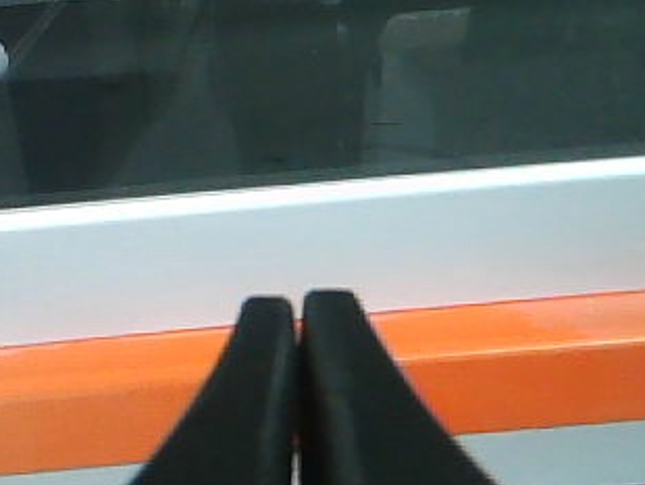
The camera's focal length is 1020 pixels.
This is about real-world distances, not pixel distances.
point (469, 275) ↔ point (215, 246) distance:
7 centimetres
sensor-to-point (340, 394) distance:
9 centimetres
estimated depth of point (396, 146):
62 centimetres
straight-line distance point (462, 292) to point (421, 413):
19 centimetres
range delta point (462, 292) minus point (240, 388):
18 centimetres
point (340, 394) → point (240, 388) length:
1 centimetre
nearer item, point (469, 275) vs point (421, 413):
point (421, 413)
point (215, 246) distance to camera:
27 centimetres
